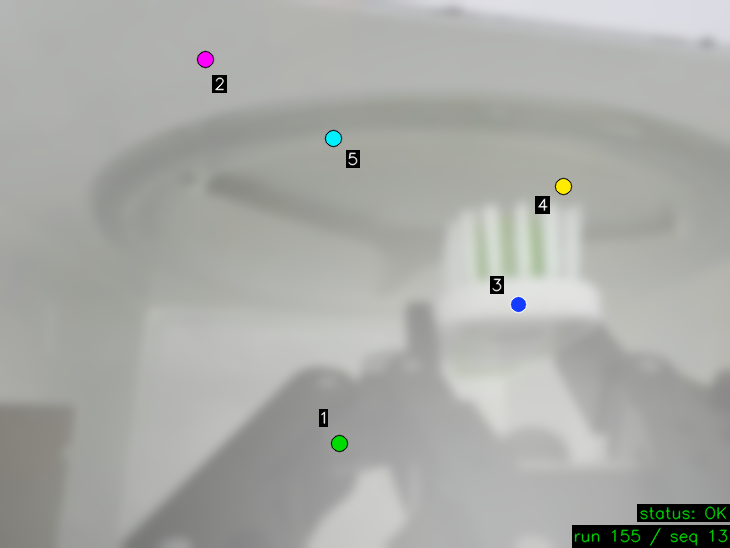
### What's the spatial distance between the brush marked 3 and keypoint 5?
0.067 m

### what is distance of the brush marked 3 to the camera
0.135 m

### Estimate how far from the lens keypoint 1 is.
0.116 m

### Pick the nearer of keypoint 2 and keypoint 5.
keypoint 2

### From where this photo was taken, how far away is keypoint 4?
0.185 m

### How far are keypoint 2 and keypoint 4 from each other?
0.119 m

